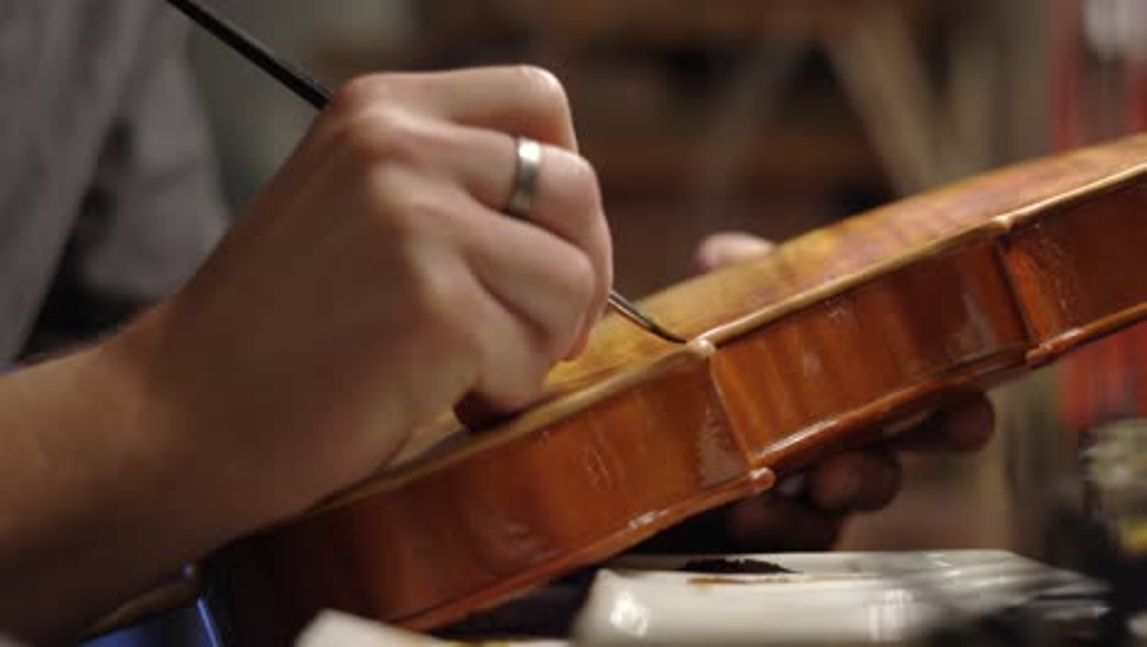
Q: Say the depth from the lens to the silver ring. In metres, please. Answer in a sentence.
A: Along the camera's viewing axis, the silver ring is 0.489 metres out.
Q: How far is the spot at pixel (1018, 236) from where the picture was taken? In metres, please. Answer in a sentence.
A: The distance from the camera to the spot at pixel (1018, 236) is 0.551 metres.
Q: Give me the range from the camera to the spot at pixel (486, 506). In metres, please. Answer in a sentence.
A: Measured from the camera, the spot at pixel (486, 506) is 0.490 metres away.
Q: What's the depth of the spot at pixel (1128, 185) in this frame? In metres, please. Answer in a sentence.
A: From the lens, the spot at pixel (1128, 185) is about 0.559 metres away.
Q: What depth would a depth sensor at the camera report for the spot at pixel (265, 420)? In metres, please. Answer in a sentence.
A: The estimated depth of the spot at pixel (265, 420) from the camera is 0.476 metres.
